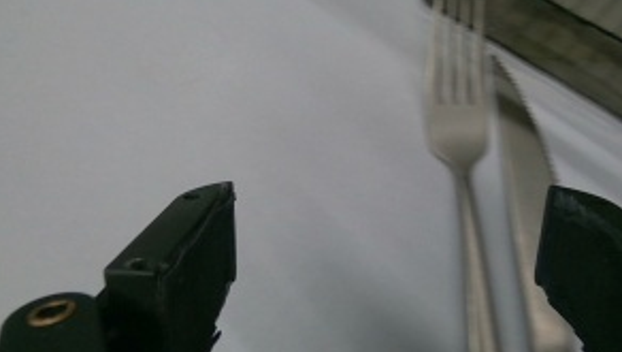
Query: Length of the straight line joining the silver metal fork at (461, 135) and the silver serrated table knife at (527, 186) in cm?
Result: Around 3.0 cm.
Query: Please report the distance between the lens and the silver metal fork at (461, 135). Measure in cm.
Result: Around 17.2 cm.
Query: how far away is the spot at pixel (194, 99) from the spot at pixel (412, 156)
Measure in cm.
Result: Around 9.2 cm.
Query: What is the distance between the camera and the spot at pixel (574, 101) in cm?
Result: Around 17.5 cm.
